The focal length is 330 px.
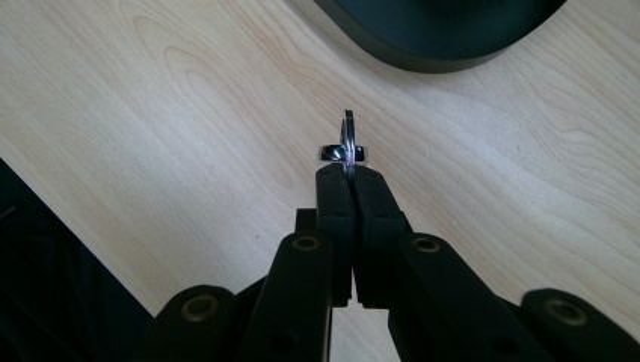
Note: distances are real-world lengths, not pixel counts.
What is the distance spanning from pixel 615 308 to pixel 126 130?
34.2 cm

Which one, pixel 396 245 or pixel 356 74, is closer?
pixel 396 245

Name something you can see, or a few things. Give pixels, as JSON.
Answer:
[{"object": "small metal key ring", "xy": [349, 139]}]

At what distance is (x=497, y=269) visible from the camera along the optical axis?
0.698 feet

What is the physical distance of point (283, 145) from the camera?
217mm

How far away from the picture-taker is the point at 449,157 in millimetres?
211

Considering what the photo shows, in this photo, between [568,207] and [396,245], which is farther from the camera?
[568,207]

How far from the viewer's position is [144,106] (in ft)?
0.725

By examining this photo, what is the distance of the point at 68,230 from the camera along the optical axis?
0.808 feet

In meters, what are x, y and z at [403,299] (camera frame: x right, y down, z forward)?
(0.018, 0.025, 0.069)

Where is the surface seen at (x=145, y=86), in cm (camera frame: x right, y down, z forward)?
(-11.7, -6.4, 22.0)

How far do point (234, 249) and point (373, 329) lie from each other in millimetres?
108

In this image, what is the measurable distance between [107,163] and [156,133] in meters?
0.041

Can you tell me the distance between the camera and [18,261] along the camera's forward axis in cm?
25.6

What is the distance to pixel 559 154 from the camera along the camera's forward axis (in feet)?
0.678

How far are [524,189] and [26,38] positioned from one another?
0.348 m

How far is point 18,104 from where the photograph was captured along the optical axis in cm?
22.7
